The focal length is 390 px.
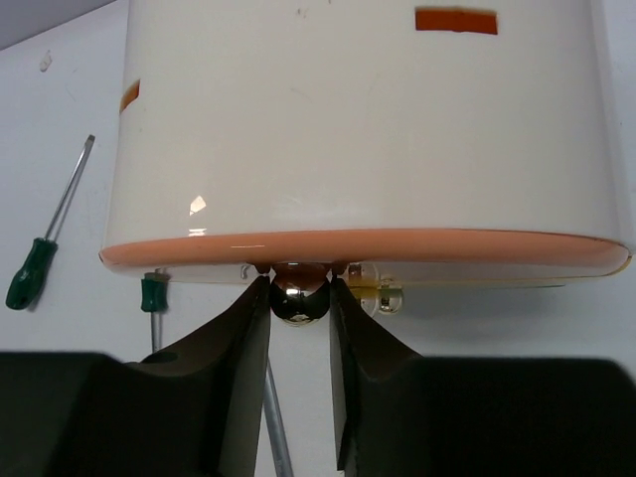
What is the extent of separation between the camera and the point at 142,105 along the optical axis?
0.13m

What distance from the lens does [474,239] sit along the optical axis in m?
0.10

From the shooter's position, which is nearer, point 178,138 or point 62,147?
point 178,138

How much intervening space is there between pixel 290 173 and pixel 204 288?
1.104 feet

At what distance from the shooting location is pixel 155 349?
429 millimetres

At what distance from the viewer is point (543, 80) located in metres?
0.10

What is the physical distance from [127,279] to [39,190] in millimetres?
218

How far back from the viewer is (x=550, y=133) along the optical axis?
0.335 feet

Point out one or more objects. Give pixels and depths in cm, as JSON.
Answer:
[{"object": "shiny round knob", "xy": [299, 302], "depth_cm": 13.6}]

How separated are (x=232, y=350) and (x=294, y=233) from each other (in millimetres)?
35

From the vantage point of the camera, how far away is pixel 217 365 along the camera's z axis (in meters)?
0.07

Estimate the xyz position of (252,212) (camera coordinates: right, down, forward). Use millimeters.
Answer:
(-18, -9, 106)

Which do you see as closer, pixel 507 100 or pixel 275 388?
pixel 507 100

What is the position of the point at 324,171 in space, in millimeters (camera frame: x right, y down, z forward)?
(2, -19, 102)

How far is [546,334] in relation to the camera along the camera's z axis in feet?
0.95

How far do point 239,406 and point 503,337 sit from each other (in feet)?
0.90

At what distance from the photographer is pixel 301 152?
105mm

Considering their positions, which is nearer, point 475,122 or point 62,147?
point 475,122
